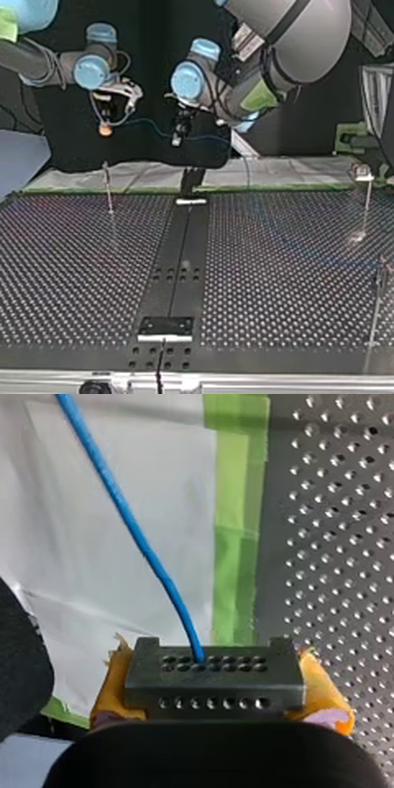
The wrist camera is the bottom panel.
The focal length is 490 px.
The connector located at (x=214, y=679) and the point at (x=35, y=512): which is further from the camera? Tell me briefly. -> The point at (x=35, y=512) is further away.
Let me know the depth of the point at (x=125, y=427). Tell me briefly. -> I'd estimate 419mm.
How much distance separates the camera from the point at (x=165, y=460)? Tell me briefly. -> About 418mm from the camera.
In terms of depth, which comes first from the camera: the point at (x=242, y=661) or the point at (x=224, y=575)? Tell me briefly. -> That would be the point at (x=242, y=661).
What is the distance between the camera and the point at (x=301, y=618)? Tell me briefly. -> Depth: 439mm.
